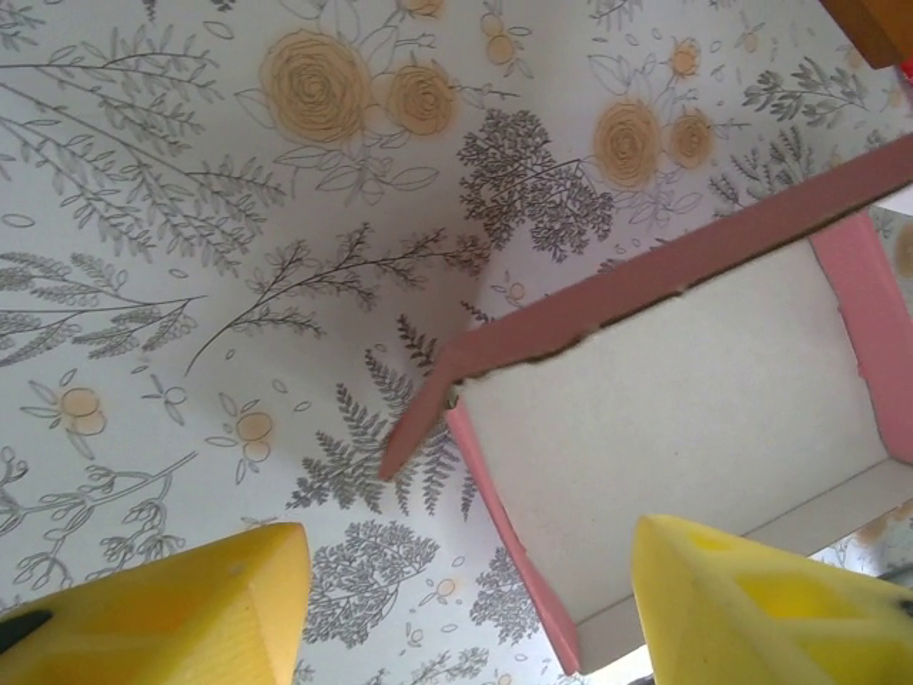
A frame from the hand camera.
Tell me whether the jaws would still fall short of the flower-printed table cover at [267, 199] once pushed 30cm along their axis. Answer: No
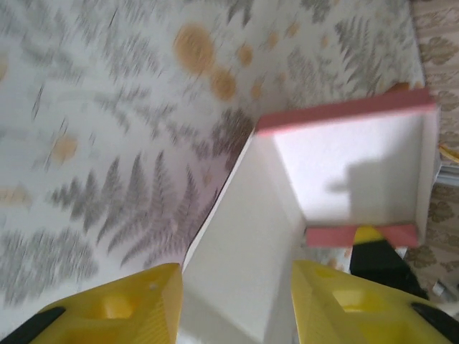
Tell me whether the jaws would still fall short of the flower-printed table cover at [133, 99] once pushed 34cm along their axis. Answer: No
